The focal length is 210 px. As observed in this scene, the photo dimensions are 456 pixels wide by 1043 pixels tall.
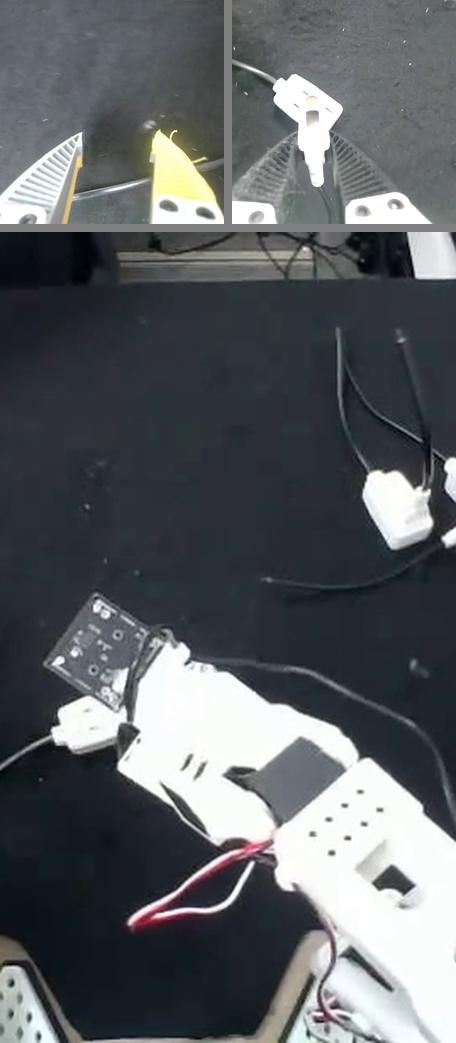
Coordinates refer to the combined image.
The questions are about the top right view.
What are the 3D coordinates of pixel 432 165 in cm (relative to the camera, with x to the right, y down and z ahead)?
(8.0, 4.8, 19.8)

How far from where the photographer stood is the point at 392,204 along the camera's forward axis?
0.264 feet

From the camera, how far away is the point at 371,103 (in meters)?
0.192

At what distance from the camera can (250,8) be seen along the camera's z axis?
179 mm

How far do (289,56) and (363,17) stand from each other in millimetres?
81

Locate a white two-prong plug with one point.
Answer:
(311,126)

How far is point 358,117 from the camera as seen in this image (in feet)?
0.616

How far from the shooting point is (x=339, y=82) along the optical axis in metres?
0.188

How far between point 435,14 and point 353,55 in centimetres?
10.1

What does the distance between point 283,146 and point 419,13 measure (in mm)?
193

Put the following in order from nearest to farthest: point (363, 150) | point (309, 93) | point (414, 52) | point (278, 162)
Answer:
point (278, 162) < point (309, 93) < point (363, 150) < point (414, 52)

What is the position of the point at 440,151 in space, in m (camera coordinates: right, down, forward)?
(0.088, 0.036, 0.202)

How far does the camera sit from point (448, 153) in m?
0.203

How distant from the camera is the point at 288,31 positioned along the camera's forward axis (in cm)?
18.4

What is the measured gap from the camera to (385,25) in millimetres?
207

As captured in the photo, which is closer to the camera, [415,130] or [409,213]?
[409,213]

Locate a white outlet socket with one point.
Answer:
(303, 99)

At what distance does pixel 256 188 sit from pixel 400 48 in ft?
0.582

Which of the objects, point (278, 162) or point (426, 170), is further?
point (426, 170)
